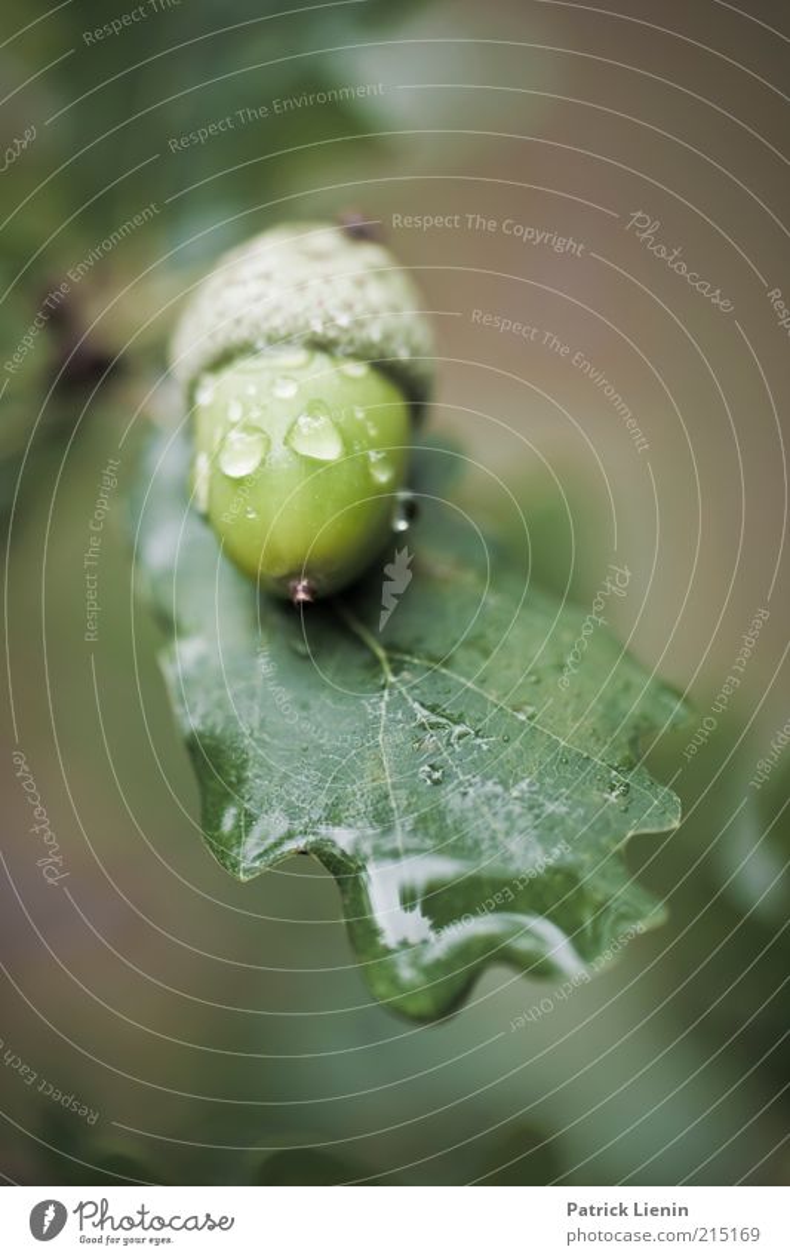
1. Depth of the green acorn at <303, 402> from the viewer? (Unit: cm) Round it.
9
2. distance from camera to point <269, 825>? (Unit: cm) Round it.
9
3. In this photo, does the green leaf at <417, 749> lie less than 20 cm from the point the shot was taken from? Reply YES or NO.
YES.
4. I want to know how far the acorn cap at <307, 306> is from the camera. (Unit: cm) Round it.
9
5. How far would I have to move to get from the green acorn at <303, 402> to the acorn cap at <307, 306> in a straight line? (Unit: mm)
9
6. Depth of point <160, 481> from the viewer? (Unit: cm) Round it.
11
